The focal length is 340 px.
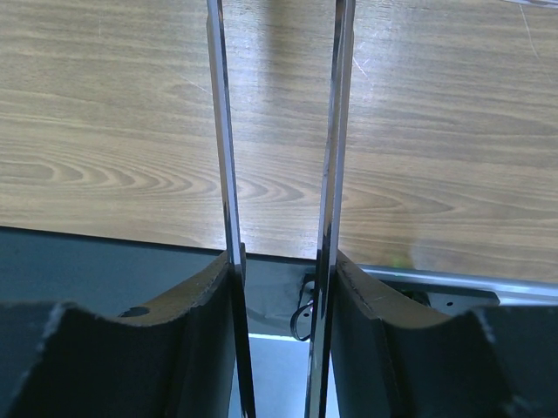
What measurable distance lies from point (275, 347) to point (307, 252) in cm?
13.9

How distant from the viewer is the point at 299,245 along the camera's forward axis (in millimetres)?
317

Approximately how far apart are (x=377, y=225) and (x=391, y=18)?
6.42 inches

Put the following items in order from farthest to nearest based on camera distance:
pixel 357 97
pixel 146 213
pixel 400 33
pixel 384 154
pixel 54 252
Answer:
1. pixel 54 252
2. pixel 146 213
3. pixel 384 154
4. pixel 357 97
5. pixel 400 33

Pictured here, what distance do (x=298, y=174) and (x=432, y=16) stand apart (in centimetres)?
13.3

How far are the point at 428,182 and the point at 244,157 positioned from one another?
0.145m

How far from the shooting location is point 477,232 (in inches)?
11.84

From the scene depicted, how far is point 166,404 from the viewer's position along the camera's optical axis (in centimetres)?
5.8

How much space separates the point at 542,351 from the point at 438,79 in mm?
221

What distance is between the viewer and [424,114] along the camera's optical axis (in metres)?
0.232

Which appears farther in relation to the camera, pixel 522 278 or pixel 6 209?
pixel 522 278

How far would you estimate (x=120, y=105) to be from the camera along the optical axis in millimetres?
234

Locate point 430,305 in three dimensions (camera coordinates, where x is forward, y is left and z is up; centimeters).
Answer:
(34.0, -14.8, -9.4)

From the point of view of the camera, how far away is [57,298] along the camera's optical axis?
37.3 cm

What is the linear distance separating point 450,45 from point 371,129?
0.068m

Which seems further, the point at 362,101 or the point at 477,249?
the point at 477,249

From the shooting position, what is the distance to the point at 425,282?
0.336 metres

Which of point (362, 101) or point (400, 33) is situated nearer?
point (400, 33)

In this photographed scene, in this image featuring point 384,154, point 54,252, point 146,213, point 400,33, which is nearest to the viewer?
point 400,33

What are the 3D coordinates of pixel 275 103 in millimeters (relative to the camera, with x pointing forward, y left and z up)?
(230, 5, 73)

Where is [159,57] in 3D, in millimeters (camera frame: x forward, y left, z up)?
(212, 78, 97)

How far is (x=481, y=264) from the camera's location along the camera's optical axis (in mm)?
326

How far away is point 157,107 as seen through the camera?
234 millimetres
